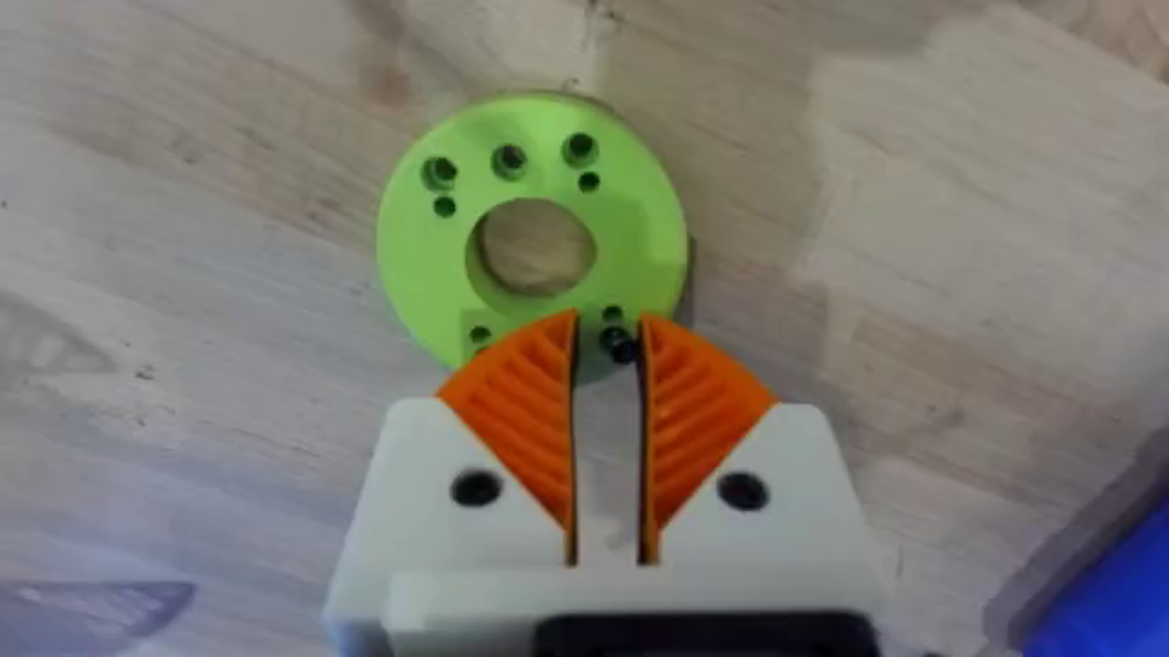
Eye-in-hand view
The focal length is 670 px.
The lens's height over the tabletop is 7.9in.
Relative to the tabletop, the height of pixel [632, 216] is 0.8in.
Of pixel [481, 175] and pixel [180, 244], pixel [180, 244] is lower.
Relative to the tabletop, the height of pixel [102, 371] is 0.0in.
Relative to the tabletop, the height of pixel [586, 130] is 0.8in.
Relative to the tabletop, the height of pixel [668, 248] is 0.7in.
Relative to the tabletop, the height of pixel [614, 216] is 0.8in.
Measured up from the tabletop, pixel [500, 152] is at 0.7in.
